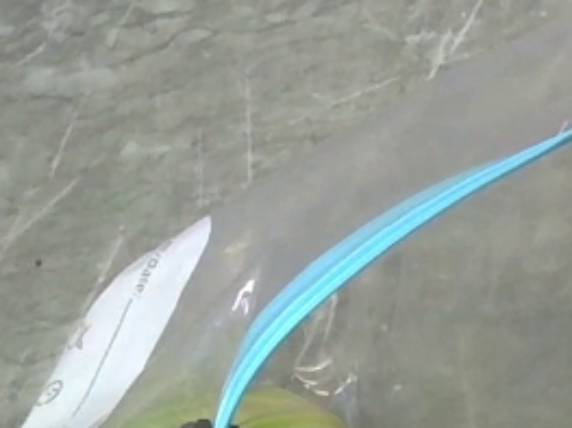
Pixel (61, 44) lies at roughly 473 millimetres from the camera.
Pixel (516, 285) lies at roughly 369 millimetres from the camera.
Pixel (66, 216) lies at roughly 430 millimetres from the camera.
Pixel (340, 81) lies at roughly 427 millimetres from the camera.
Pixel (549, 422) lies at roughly 344 millimetres from the camera.
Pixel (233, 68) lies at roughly 443 millimetres from the camera.
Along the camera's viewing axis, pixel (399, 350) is 368 millimetres out.
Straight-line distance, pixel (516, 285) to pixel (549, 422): 56 millimetres.
